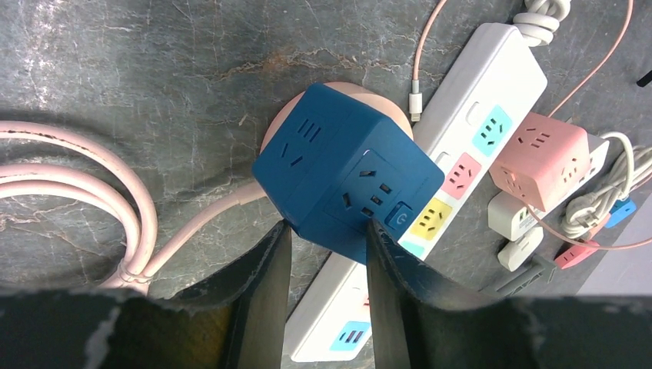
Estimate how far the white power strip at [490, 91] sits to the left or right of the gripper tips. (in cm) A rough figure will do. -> Right by 12 cm
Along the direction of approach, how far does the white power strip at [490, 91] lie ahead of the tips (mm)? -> 121 mm
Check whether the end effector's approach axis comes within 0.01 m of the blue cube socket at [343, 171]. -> No
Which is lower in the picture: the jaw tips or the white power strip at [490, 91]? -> The jaw tips
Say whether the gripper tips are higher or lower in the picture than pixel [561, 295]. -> Higher
